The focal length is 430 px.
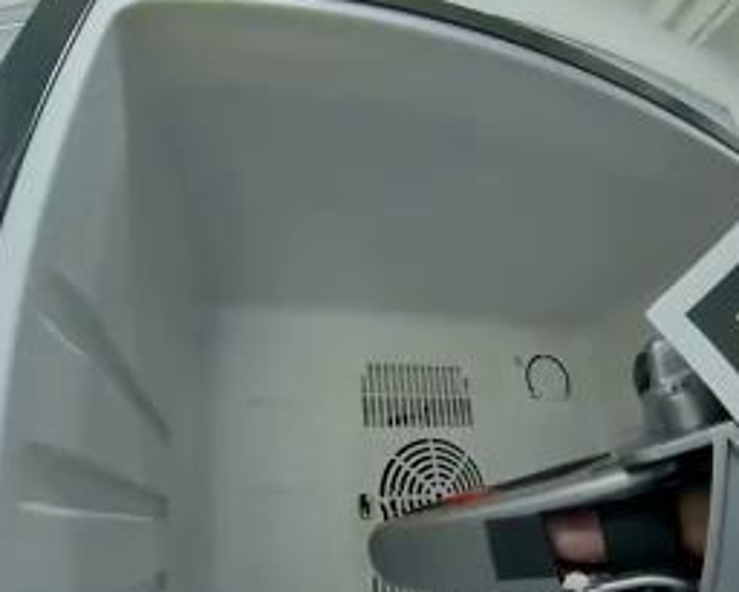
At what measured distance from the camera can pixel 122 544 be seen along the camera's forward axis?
0.393ft

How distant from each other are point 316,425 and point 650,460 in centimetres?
21.4

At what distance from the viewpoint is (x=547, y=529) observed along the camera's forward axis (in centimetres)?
10.9

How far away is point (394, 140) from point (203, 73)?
0.275ft

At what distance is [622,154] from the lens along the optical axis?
21.2 cm

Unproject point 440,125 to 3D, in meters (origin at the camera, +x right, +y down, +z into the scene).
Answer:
(0.031, -0.074, 0.193)

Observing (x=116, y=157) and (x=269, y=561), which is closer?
(x=116, y=157)

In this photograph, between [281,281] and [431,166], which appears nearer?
[431,166]

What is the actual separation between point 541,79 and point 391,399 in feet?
0.71

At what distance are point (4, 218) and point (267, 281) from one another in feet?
0.68

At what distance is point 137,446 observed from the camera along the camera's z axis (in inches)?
5.80

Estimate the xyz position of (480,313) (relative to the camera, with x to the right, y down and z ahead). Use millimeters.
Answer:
(88, 12, 351)

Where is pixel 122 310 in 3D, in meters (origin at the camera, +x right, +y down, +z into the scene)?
(-0.083, 0.002, 0.135)

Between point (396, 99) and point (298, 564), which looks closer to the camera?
point (396, 99)

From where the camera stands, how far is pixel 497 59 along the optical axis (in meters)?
0.17

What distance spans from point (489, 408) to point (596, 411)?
10.9 cm

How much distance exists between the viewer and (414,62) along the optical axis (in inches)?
6.55

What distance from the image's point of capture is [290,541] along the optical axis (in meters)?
0.24

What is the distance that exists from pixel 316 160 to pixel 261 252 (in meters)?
0.08

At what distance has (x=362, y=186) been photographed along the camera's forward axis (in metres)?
0.22

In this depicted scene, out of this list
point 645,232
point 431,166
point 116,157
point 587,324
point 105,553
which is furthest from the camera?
point 587,324

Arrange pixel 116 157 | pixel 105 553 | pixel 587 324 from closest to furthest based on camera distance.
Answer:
pixel 105 553
pixel 116 157
pixel 587 324

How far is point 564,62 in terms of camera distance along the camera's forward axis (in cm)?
18.1
